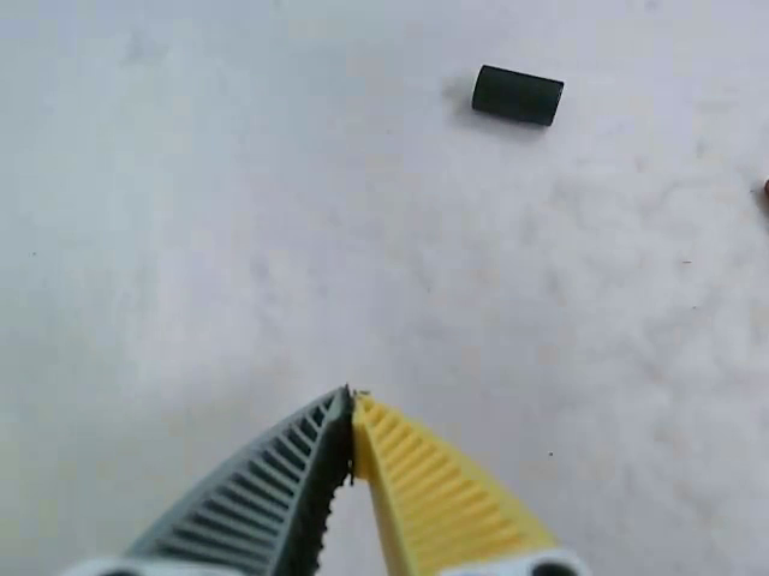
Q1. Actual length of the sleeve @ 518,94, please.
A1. About 3.3 cm.

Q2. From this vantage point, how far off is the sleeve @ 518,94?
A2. Depth: 20.6 cm.

